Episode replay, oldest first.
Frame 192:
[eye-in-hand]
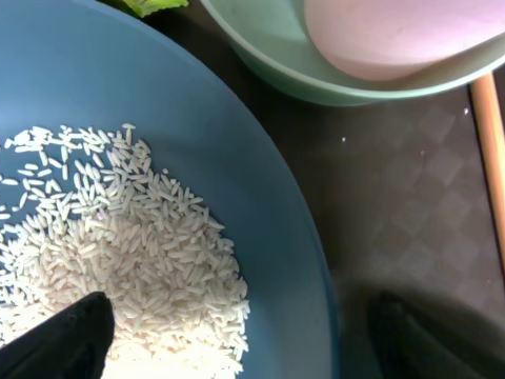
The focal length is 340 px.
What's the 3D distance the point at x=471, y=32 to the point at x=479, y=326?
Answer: 114 mm
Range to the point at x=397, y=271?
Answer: 138 mm
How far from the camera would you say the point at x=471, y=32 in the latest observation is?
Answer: 83 mm
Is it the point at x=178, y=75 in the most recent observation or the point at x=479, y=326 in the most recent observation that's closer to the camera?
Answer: the point at x=178, y=75 in the most recent observation
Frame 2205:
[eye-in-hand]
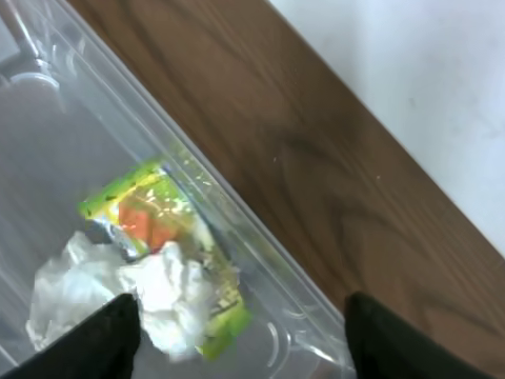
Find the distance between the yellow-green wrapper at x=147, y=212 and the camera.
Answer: 217 mm
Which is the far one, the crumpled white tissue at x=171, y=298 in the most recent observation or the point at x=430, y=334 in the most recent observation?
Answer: the point at x=430, y=334 in the most recent observation
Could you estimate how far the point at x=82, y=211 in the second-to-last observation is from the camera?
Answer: 128 mm
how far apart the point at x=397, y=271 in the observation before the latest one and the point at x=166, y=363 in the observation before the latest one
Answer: 95 mm
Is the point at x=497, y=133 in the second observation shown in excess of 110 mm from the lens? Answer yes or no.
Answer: yes
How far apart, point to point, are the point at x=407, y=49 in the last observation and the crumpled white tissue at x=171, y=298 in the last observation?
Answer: 257 mm
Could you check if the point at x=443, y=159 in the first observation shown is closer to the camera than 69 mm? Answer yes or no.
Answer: no
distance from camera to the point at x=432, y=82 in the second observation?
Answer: 281 mm
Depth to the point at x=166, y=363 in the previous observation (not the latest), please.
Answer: 120 mm
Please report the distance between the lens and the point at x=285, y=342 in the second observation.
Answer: 269 mm
